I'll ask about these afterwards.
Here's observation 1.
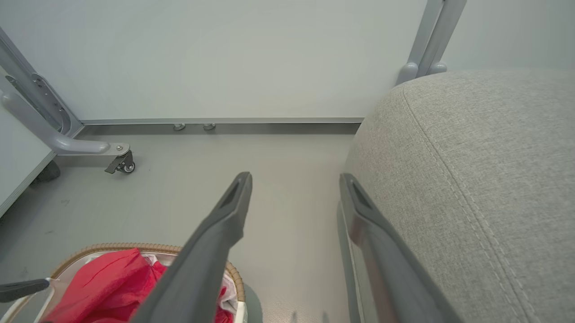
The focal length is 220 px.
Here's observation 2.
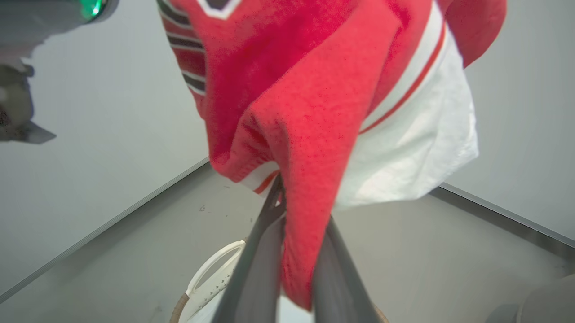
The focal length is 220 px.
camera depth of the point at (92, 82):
15.0 in
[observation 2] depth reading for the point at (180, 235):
22.3 in
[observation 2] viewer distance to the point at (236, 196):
26.0 in
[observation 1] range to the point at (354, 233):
3.4 in
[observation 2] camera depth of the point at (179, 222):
23.5 in
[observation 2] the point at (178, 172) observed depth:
24.1 in
